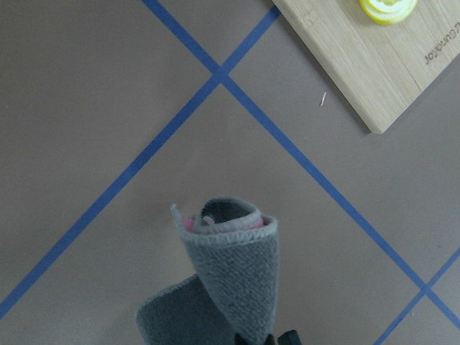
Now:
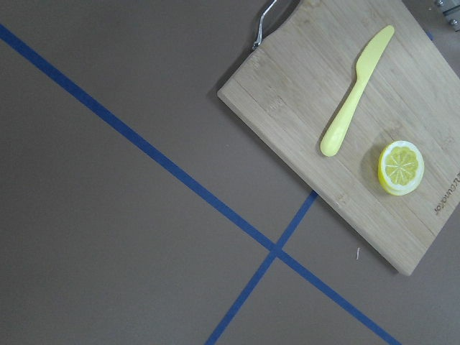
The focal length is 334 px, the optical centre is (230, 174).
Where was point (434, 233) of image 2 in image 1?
[420, 88]
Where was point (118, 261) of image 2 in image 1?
[15, 49]
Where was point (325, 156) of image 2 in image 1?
out of view
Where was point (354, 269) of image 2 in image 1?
[317, 116]
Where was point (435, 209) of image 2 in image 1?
[426, 57]
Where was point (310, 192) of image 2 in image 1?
[271, 7]
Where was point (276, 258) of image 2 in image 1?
[220, 84]
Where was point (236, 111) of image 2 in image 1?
out of view
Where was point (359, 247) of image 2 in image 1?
[326, 92]
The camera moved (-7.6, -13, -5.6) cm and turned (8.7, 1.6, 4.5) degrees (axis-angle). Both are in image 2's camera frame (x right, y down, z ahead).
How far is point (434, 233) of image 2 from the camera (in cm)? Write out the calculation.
Same point in image 1: (420, 88)
Lens distortion: small
Without the rotation = (420, 88) rotated by (-8.7, -1.6, -4.5) degrees = (397, 128)
Shift in y = 128 − 233 = -105 px
Pixels from centre = 128 − 174 = -46 px
Depth = (focal length × move down − pixels from centre × move ahead) / shift = (334 × (-13) − (-46) × (-5.6)) / (-105) = (-4342 − 257.6) / (-105) = -4599.6 / (-105) = 43.8 cm
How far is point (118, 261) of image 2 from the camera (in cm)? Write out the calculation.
Same point in image 1: (15, 49)
Lens distortion: small
Without the rotation = (15, 49) rotated by (-8.7, -1.6, -4.5) degrees = (4, 119)
Shift in y = 119 − 261 = -142 px
Pixels from centre = 119 − 174 = -55 px
Depth = (focal length × move down − pixels from centre × move ahead) / shift = (334 × (-13) − (-55) × (-5.6)) / (-142) = (-4342 − 308) / (-142) = -4650 / (-142) = 32.7 cm
